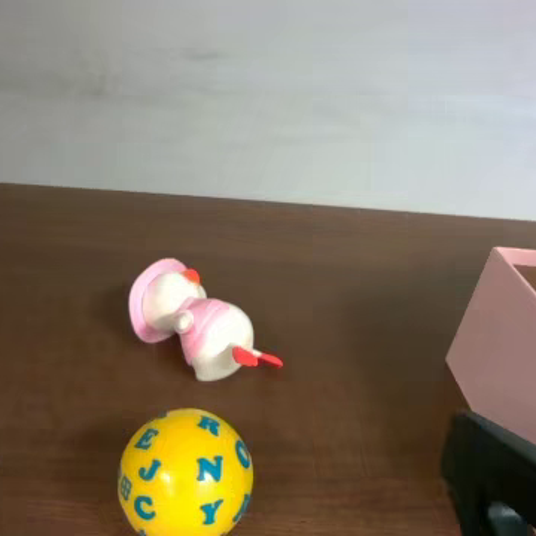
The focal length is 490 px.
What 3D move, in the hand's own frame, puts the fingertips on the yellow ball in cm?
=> Left by 1.5 cm, down by 10.9 cm, forward by 8.8 cm.
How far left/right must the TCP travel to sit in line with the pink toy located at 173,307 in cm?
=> Left by 3.3 cm.
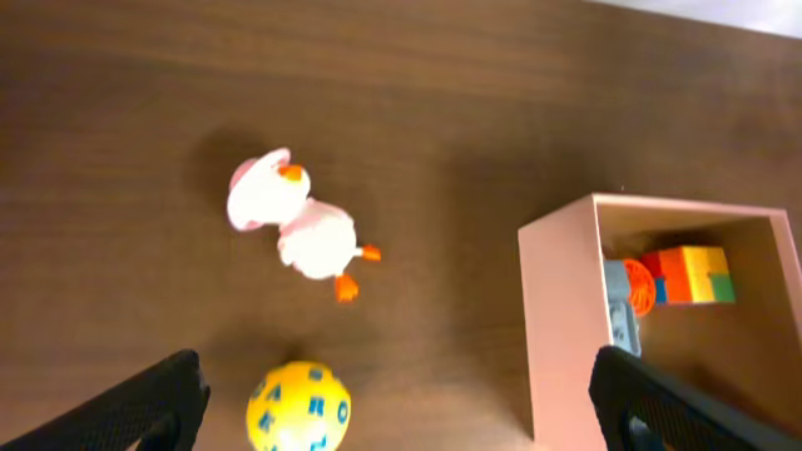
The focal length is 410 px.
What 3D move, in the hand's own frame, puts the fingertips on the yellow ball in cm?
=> Left by 6.3 cm, down by 13.5 cm, forward by 10.4 cm.
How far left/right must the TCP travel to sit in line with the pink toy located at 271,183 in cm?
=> Left by 9.3 cm.
